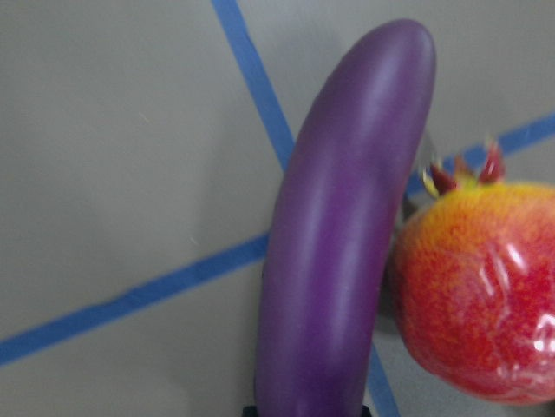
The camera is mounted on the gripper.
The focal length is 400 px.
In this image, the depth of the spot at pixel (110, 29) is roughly seventeen centimetres.
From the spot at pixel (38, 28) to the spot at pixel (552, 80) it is twenty-three centimetres.
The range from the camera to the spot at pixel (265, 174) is eighteen centimetres.
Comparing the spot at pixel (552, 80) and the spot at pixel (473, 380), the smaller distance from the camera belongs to the spot at pixel (473, 380).
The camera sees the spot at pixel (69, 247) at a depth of seventeen centimetres.
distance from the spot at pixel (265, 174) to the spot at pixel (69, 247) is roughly nine centimetres
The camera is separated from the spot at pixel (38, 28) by seventeen centimetres.
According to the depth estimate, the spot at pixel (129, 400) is eighteen centimetres from the camera.
